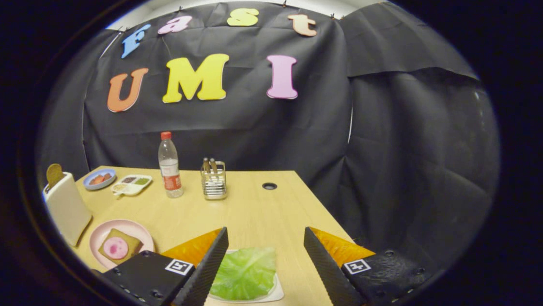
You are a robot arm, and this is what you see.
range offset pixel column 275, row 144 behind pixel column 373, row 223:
28.6 cm
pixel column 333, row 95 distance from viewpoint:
78.4 cm
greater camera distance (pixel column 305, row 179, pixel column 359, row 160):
pixel column 305, row 179
